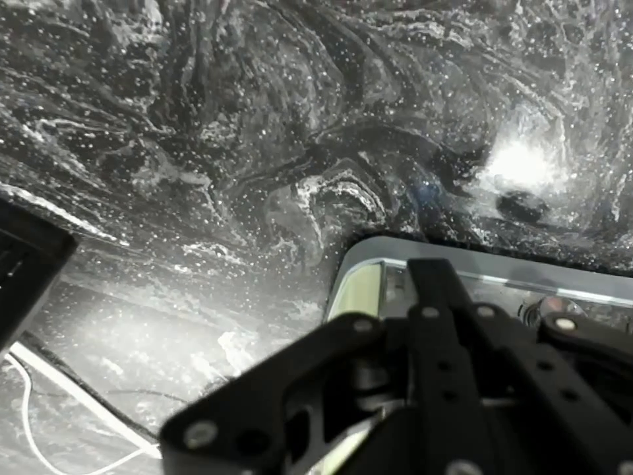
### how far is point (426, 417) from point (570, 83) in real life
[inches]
approximately 7.3 inches

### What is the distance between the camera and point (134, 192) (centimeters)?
approximately 29.3 centimeters

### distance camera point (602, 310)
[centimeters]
approximately 25.3 centimeters

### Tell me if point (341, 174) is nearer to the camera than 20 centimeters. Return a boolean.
false

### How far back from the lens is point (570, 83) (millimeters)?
approximately 209 millimeters

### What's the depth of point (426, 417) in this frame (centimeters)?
approximately 8.2 centimeters

